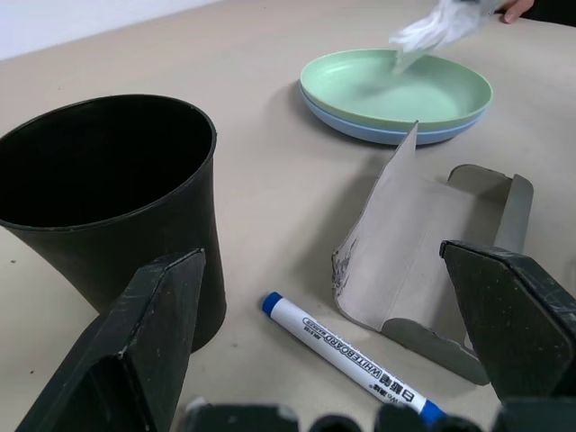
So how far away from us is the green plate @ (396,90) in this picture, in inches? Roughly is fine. Somewhere near 16 in.
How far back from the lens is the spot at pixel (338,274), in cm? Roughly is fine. Around 20 cm.
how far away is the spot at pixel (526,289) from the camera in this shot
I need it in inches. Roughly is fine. That's 3 in.
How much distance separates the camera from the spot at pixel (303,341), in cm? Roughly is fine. 20 cm from the camera.
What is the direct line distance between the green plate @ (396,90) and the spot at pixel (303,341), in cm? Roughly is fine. Around 31 cm.
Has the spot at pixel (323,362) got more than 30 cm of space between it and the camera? No
